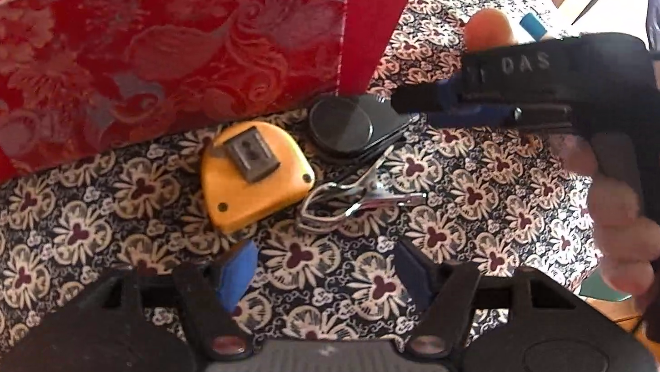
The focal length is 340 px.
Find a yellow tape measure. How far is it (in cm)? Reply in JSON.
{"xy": [254, 174], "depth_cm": 17.0}
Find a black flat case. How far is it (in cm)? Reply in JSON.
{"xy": [351, 129], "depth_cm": 20.4}
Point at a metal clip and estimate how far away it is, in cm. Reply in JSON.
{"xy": [351, 197], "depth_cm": 19.1}
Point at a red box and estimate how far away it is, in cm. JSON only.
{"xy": [160, 42], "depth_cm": 12.9}
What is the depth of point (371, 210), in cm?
19.7
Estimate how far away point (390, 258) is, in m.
0.18
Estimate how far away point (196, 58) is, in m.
0.15
